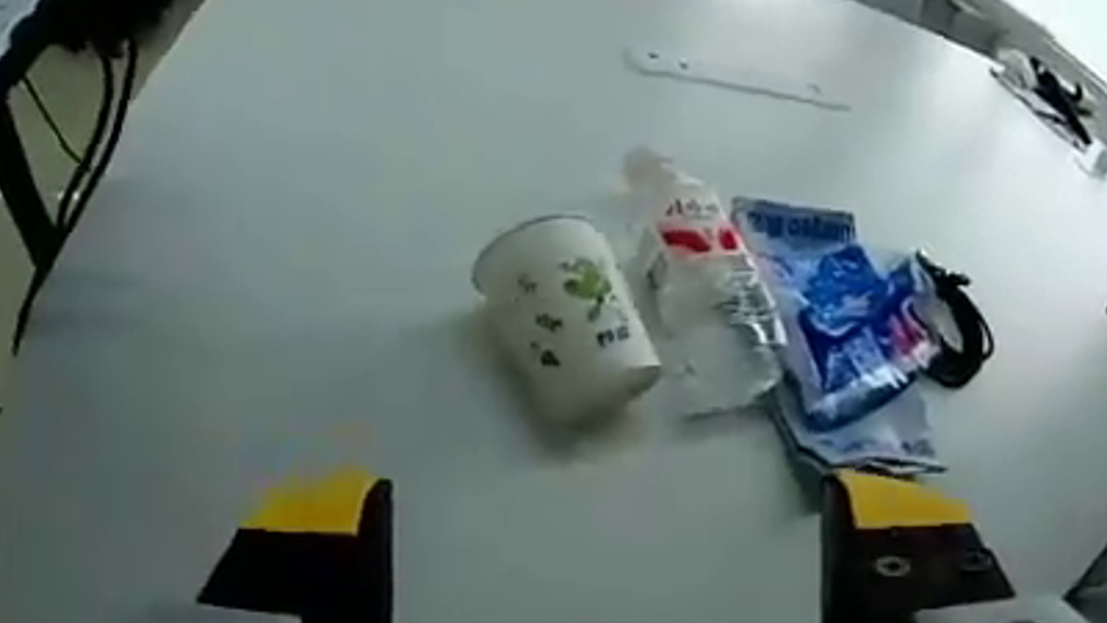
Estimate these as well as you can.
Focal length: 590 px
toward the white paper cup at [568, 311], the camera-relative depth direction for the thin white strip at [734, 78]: closer
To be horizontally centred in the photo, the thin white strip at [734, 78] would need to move left.
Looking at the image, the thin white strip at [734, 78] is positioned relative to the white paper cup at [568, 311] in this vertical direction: up.
